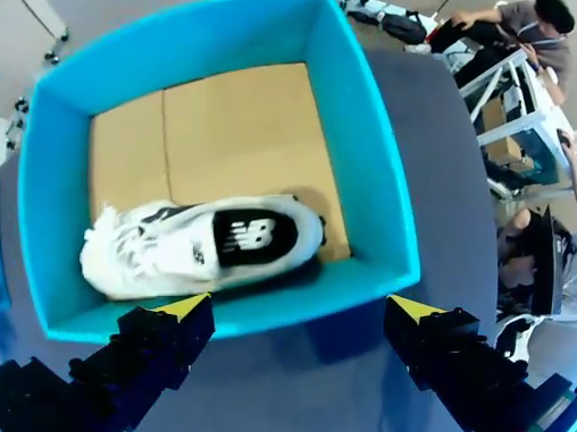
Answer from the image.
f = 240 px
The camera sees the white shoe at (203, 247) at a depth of 17.9 centimeters.
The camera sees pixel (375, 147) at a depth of 18.1 centimeters.
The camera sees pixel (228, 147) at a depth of 28.5 centimeters.
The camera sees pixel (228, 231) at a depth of 23.7 centimeters.
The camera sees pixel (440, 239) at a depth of 31.7 centimeters.
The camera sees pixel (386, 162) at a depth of 17.0 centimeters.
